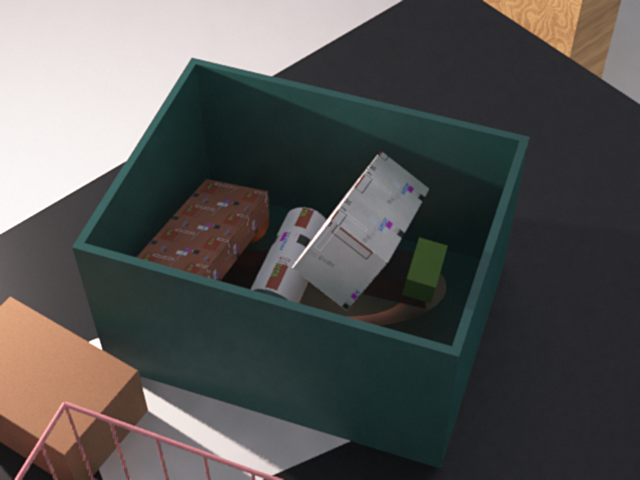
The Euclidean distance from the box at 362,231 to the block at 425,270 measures 11 cm.
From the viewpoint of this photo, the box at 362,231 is 108 cm away.
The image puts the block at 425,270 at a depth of 116 cm.
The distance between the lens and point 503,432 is 122 cm.
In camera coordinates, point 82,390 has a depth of 116 cm.
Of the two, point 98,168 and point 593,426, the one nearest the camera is point 593,426.
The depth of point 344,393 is 114 cm.
